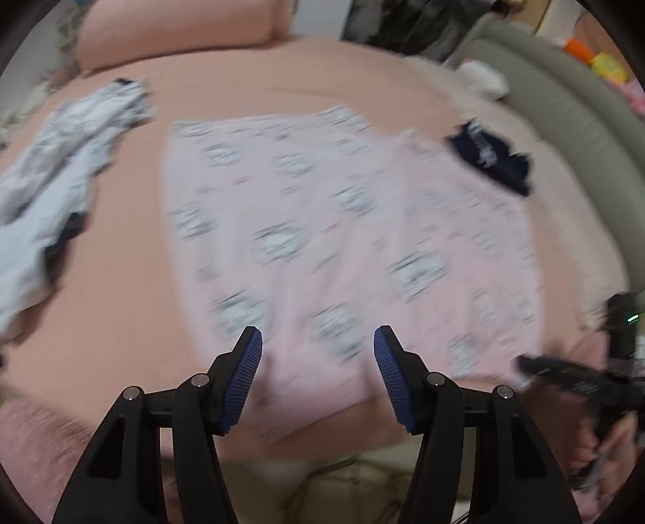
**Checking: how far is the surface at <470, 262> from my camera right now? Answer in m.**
0.253 metres

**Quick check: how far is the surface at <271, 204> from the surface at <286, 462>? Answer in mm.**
219 millimetres

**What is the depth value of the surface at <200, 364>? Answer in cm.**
14.9 centimetres

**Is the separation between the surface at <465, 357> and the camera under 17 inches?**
yes

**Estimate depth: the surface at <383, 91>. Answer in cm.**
49.1 centimetres

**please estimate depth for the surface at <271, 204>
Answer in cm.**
22.9 centimetres

